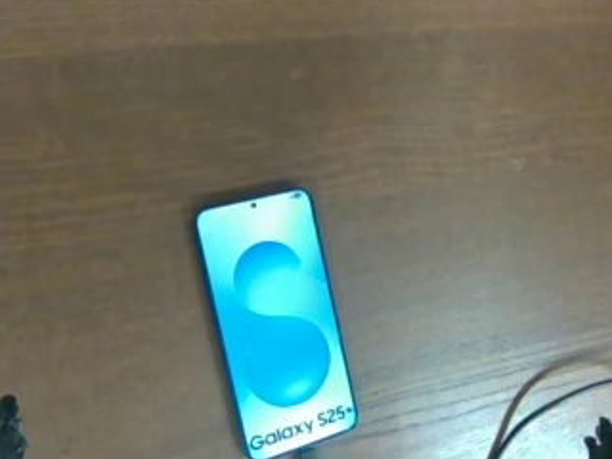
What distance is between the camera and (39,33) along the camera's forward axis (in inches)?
13.72

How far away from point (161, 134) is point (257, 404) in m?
0.171

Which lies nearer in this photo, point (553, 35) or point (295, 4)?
point (295, 4)

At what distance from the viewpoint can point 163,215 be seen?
37.0cm

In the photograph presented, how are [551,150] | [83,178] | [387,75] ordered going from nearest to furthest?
[83,178] < [387,75] < [551,150]

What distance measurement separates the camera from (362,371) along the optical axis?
0.410m

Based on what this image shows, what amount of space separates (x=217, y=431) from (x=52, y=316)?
118 mm

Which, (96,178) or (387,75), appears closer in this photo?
(96,178)

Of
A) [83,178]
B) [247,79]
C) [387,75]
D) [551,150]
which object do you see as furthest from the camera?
[551,150]

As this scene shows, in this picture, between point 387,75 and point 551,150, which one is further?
point 551,150

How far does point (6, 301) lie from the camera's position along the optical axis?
33.9 cm

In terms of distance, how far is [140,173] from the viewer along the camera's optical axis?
1.199 ft

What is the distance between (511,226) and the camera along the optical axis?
0.457 meters

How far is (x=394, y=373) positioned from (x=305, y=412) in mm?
71

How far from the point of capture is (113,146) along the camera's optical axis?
36.1 cm

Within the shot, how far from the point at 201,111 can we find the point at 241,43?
2.04 inches

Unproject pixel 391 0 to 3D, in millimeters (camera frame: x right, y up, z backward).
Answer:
(59, 158, -427)

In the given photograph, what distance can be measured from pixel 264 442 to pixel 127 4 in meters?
0.273

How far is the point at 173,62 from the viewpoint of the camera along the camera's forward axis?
0.374 metres

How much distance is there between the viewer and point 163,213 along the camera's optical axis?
37.0cm

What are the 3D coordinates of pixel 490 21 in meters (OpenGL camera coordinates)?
(0.137, 0.154, -0.456)

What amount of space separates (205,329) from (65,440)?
0.097 metres

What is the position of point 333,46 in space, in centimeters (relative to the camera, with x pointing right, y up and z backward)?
(1.9, 12.1, -41.1)
